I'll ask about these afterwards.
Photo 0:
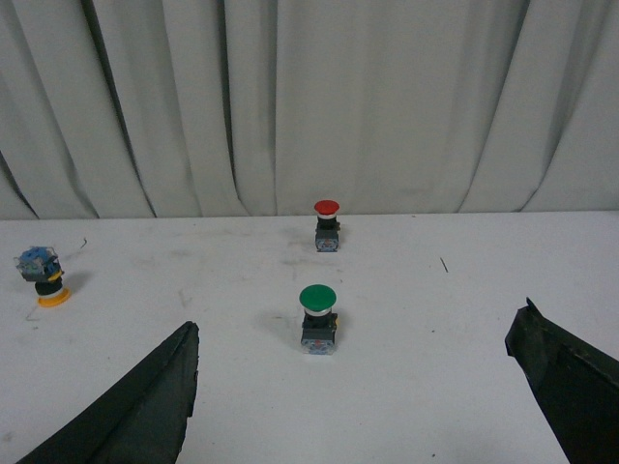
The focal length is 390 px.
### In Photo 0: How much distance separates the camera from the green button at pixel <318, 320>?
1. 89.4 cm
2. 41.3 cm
2.

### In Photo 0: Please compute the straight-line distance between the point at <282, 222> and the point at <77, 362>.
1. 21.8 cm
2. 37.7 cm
2.

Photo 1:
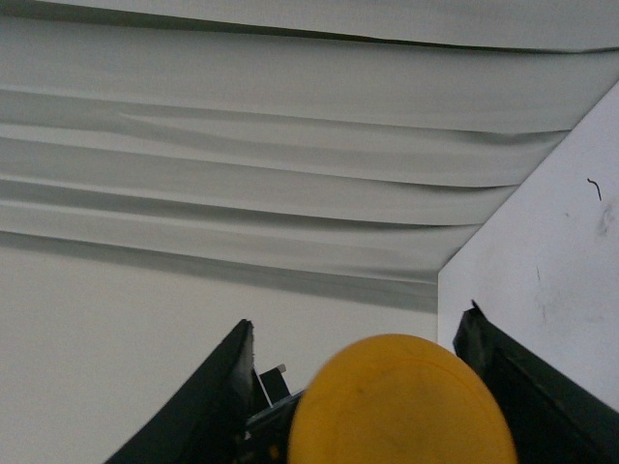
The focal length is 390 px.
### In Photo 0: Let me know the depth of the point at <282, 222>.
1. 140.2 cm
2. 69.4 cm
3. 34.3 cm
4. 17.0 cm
2.

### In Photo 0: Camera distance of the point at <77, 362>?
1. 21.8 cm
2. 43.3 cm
2.

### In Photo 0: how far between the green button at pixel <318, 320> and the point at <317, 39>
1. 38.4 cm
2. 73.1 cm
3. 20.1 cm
1.

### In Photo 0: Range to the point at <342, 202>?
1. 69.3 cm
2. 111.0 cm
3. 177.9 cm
1.

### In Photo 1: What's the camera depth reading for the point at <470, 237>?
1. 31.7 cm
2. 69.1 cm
2.

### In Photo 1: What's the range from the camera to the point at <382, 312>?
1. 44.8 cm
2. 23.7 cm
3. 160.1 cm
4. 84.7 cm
4.

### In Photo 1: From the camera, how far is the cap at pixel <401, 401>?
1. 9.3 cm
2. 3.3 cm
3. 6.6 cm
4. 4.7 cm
3.

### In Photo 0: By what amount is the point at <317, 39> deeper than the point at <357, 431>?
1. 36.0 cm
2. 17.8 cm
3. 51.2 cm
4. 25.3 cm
2.

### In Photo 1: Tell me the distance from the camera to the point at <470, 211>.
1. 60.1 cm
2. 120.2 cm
1.

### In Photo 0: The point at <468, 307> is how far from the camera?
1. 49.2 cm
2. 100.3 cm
1.

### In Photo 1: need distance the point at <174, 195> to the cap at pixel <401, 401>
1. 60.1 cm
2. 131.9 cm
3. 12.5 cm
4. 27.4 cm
1.

